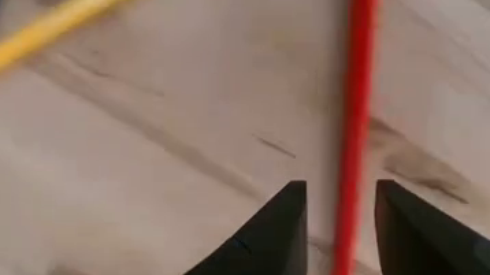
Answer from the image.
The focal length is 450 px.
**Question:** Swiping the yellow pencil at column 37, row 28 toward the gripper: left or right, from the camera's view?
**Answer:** Right

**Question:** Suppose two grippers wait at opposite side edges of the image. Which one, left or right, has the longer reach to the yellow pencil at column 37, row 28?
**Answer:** Right

